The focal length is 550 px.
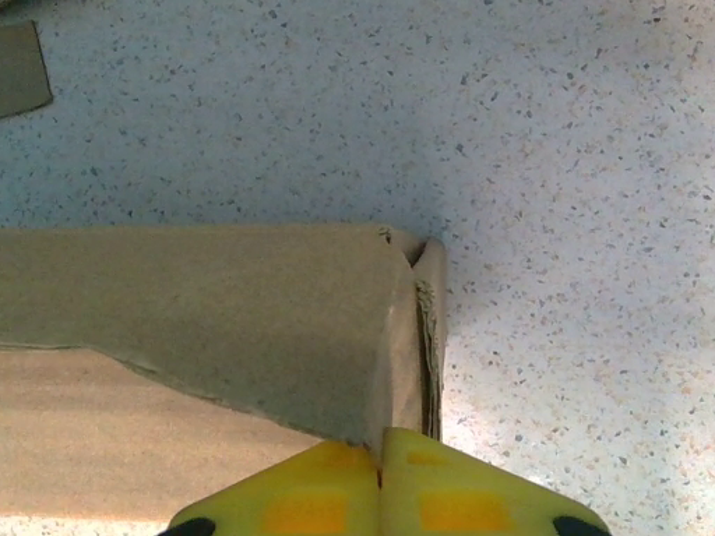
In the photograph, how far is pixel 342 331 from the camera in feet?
0.266

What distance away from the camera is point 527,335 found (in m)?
0.261

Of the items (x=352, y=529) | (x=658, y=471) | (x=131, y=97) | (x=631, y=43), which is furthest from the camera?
(x=131, y=97)

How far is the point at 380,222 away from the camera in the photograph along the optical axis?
26.6cm

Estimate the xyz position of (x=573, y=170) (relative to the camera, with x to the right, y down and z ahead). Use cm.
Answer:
(10.0, -4.5, 24.8)

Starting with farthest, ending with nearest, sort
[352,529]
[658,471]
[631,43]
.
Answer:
[658,471], [631,43], [352,529]

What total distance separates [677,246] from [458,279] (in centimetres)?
10.1

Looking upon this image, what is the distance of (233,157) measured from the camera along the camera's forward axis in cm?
27.5

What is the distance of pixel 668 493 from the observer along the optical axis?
25.8 centimetres

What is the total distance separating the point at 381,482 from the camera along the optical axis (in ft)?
0.238

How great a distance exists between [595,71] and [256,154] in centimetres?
16.4

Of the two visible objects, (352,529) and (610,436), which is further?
(610,436)

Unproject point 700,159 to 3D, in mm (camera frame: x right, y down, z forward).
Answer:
(154, -49, 239)

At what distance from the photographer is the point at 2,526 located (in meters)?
0.324

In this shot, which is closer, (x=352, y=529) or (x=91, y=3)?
(x=352, y=529)

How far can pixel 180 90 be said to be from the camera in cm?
27.5

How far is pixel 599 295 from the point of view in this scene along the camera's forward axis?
25.3cm

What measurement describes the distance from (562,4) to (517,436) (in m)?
0.204

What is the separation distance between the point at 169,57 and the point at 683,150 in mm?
249

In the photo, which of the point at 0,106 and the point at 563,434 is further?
the point at 0,106

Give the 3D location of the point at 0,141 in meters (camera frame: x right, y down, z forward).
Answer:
(-0.192, -0.068, 0.295)

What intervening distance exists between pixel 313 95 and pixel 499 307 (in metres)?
0.136

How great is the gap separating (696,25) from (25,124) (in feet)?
1.090
